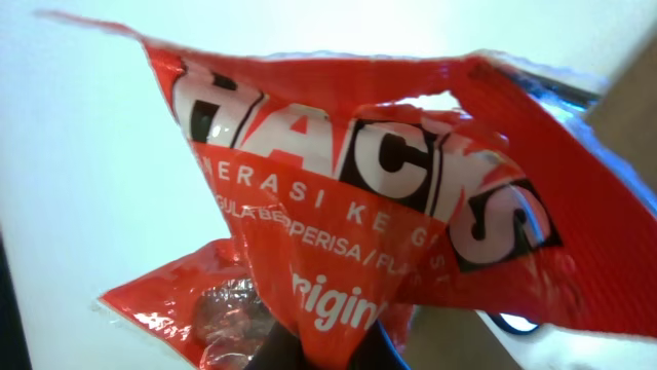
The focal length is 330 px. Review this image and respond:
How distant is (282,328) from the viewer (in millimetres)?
69

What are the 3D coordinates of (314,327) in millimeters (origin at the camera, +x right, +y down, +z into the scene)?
(-2, 29, 66)

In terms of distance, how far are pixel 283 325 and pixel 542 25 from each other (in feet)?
0.732

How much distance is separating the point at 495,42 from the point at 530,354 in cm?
17.6

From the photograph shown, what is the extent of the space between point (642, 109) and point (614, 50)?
0.134ft

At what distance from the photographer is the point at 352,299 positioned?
6.8 centimetres

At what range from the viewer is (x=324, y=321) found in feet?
0.218

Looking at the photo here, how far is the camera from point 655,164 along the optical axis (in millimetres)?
188

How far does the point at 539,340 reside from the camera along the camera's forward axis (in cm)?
16.5

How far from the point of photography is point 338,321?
2.62 inches

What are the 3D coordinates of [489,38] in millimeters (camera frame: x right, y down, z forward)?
(100, -88, 202)

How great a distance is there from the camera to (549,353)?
16.0cm

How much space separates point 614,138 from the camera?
21.2 centimetres

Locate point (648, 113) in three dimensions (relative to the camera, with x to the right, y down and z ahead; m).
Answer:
(0.193, -0.042, 0.198)

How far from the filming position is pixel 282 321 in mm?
70
